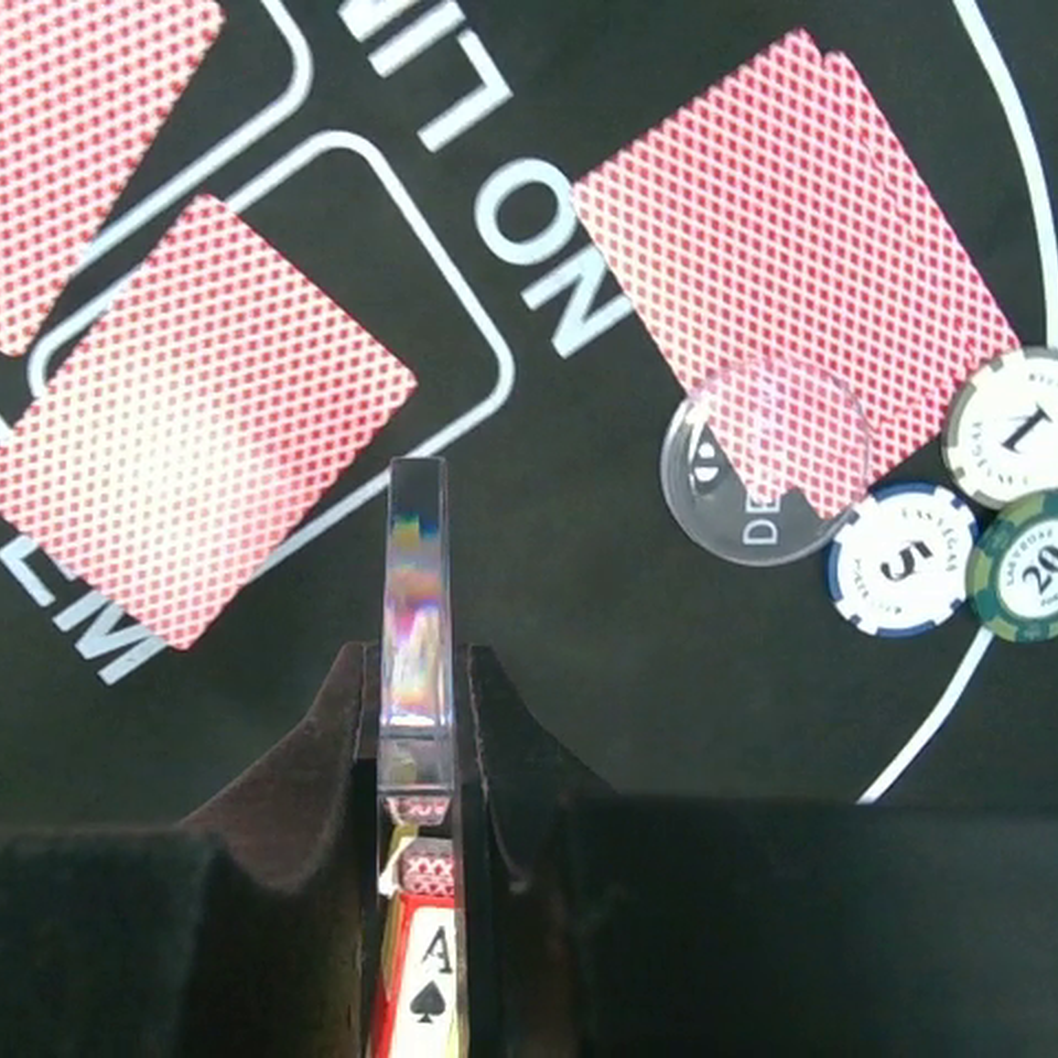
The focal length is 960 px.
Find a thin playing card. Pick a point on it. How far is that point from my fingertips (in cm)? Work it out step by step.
Where the fingertips would meet: pixel (425, 661), depth ≈ 14.9 cm
Thin playing card: pixel (225, 391), depth ≈ 21.8 cm
Ahead = object depth - fingertip depth = 21.8 - 14.9 = 6.9 cm
Right of the fingertips ≈ -4.6 cm
Down from the fingertips ≈ -5.3 cm
Distance = √(ahead² + right² + down²) = √(6.9² + (-4.6)² + (-5.3)²) = 9.8 cm
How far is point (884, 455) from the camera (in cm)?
23.3
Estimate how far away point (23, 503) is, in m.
0.221
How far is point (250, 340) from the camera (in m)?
0.215
